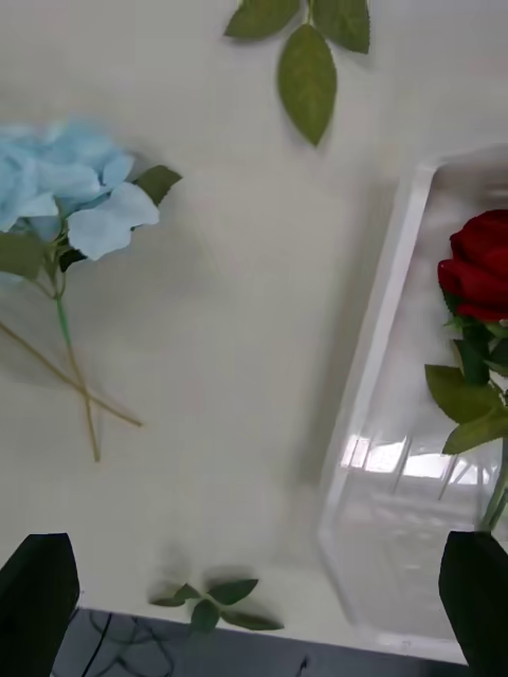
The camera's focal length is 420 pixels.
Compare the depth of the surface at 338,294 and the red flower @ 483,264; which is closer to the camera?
The red flower @ 483,264 is nearer the lens.
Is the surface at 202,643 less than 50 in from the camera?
No
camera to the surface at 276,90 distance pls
Somewhere near 298 mm.
